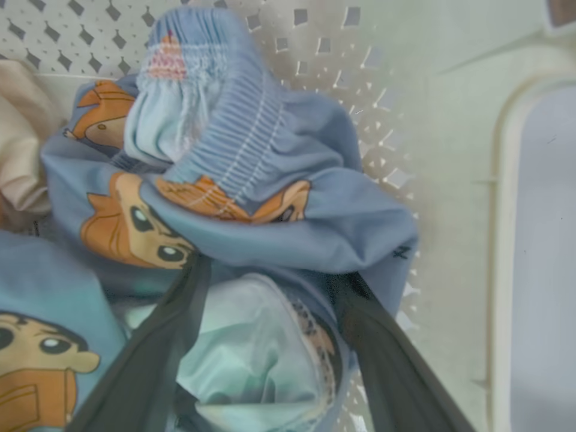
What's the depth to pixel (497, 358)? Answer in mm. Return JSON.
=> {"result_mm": 274}
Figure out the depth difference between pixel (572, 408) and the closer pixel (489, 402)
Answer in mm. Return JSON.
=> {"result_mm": 61}
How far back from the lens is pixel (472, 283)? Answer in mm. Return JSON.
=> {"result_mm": 255}
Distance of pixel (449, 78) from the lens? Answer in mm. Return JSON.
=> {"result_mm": 219}
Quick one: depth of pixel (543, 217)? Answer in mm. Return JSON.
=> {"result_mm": 292}
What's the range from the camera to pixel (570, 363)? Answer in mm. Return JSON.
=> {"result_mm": 331}
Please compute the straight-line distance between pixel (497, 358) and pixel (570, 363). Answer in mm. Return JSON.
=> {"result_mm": 144}
